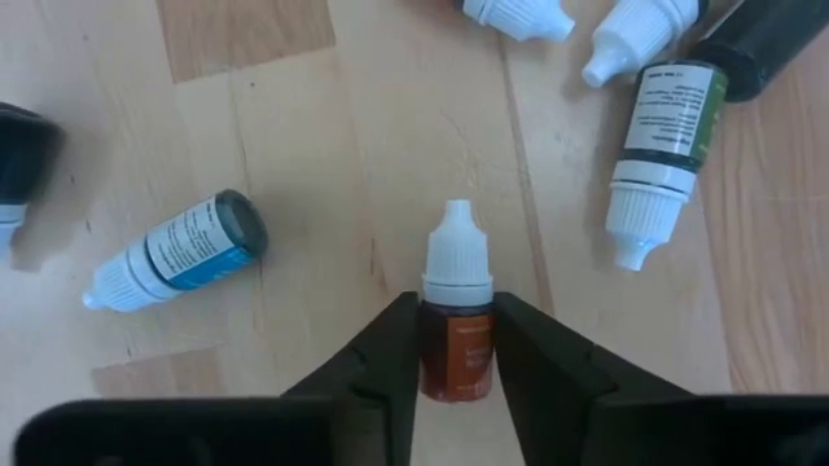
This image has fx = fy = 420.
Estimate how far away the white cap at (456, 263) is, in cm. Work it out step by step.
True size ~ 2.5 cm
Opposite edges: (452, 201), (459, 306)
Size in the image = sqrt((459 - 452)**2 + (306 - 201)**2) = 105 px
Depth = focal length * true size / size in the image = 420 * 2.5 / 105 = 10.0 cm
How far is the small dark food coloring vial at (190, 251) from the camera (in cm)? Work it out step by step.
True size ~ 4.9 cm
Opposite edges: (87, 306), (259, 215)
Size in the image = sqrt((259 - 87)**2 + (306 - 215)**2) = 195 px
Depth = focal length * true size / size in the image = 420 * 4.9 / 195 = 10.6 cm
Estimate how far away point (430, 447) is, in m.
0.119
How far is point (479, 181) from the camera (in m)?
0.113
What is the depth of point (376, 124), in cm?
11.3
